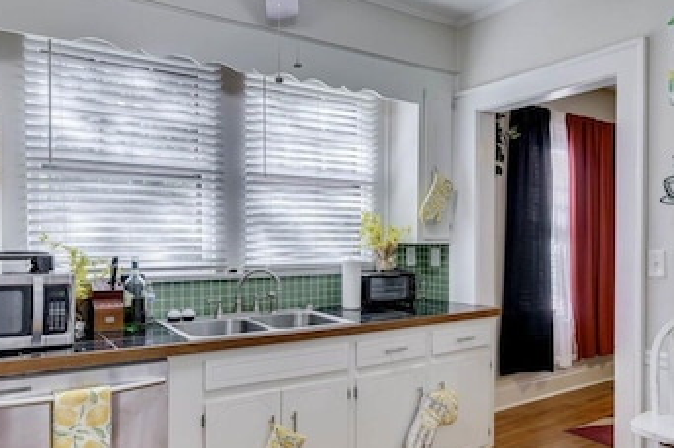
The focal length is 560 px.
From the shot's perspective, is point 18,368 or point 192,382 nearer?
point 18,368

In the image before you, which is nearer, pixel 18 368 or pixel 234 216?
pixel 18 368

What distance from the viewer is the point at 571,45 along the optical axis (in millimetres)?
2975

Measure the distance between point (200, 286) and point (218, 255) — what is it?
200mm

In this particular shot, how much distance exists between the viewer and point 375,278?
10.3 ft

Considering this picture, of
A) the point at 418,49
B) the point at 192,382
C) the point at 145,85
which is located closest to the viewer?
the point at 192,382

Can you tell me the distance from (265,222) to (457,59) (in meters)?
1.69

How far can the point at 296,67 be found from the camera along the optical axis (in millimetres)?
3051

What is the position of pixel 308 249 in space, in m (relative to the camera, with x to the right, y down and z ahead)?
(-0.17, 0.16, 3.32)

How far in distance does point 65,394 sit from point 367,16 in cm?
252

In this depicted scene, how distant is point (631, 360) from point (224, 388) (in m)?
1.87

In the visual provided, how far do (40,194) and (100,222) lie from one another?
28 cm

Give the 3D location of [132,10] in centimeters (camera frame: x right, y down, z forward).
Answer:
(-92, -96, 260)

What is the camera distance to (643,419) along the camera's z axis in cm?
219

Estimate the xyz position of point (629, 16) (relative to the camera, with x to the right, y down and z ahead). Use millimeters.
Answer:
(1402, -987, 2697)

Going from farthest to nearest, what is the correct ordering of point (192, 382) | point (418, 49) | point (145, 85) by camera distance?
point (418, 49) → point (145, 85) → point (192, 382)

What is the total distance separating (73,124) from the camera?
8.53 feet

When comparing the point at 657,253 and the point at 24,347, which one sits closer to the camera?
the point at 24,347

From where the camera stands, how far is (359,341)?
8.75 feet

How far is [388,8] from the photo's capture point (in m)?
3.40

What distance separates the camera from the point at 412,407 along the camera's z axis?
9.37ft

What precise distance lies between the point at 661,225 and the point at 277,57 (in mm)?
2055

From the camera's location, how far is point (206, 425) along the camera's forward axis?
2249mm
